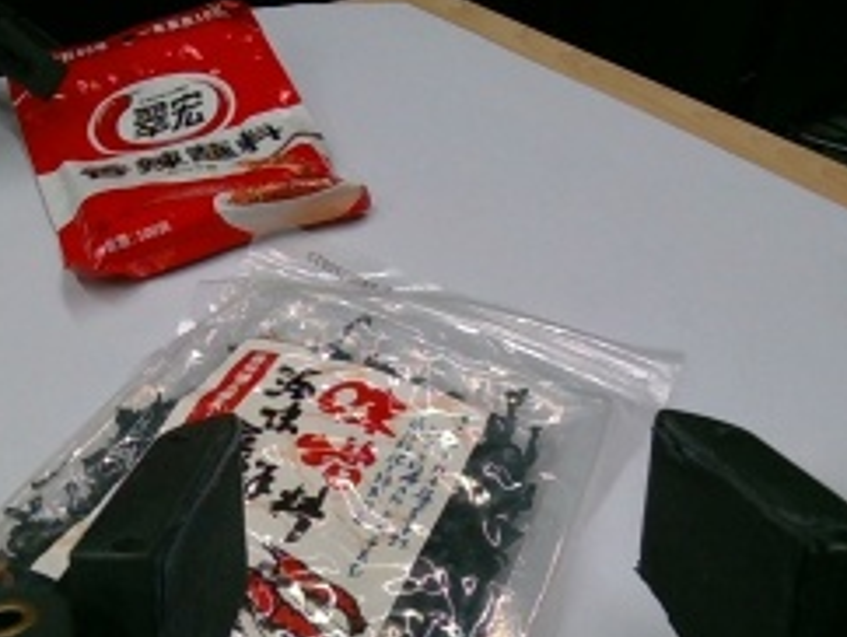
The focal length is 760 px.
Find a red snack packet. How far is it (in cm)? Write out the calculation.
Pixel: (176, 155)
Endpoints: (39, 186), (299, 104)
Size in the image = sqrt((299 - 39)^2 + (186 - 104)^2) = 273 px
True size ≈ 15.2 cm
Distance = focal length * true size / size in the image = 760 * 15.2 / 273 = 42.3 cm
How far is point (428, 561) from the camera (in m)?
0.225
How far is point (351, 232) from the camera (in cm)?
37.5
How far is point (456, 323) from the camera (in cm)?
31.5
